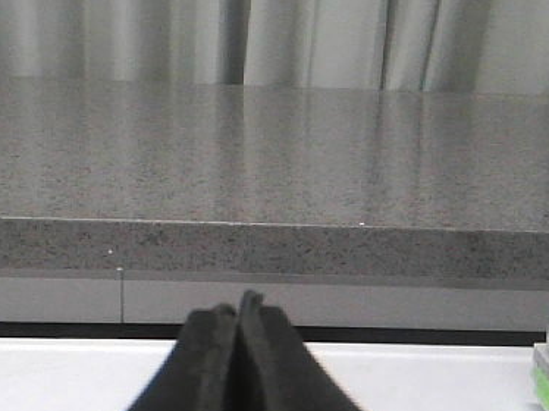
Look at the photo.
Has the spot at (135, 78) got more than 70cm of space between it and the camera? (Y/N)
Y
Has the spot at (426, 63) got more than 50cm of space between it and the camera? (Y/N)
Y
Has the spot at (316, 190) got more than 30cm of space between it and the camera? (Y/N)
Y
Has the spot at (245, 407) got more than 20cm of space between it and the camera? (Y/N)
N
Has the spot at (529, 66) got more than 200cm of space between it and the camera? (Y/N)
N
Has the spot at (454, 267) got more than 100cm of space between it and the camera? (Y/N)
N
